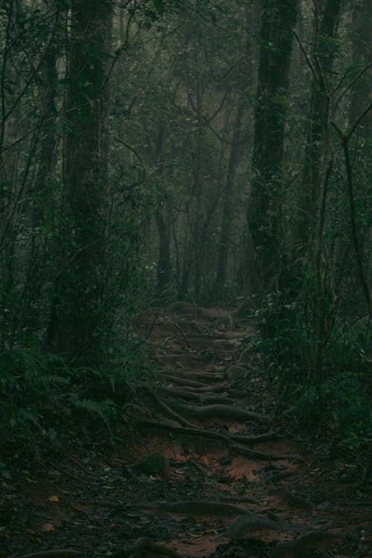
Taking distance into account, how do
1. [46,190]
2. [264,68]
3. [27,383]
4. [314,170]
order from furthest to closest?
[264,68] > [314,170] > [46,190] > [27,383]

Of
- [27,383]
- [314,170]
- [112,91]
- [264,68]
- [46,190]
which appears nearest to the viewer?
[27,383]

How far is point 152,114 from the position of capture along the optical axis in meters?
19.9

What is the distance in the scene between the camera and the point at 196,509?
6113mm

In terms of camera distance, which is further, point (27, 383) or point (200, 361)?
point (200, 361)

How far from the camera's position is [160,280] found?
21562mm

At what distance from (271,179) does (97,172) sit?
2870 mm

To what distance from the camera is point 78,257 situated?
8.32m

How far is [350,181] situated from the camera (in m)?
5.90

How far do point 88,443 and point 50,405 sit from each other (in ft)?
1.90

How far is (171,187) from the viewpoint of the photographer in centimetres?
2066

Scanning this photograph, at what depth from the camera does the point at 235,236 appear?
1377 inches

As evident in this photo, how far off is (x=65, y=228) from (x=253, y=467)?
342 cm

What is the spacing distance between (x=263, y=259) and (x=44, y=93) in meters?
3.90

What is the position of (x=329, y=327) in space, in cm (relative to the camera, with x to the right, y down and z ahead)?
(159, 54, 782)

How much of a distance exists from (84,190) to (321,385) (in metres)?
3.58

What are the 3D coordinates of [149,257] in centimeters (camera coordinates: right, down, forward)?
(-134, -82, 2628)

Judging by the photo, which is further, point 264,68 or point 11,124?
point 11,124

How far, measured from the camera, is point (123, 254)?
8492 millimetres

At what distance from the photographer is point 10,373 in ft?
20.8

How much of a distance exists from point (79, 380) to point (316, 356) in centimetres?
262

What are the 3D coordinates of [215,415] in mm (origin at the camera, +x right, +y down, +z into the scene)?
(397, 1845, 9531)

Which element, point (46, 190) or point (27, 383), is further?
point (46, 190)
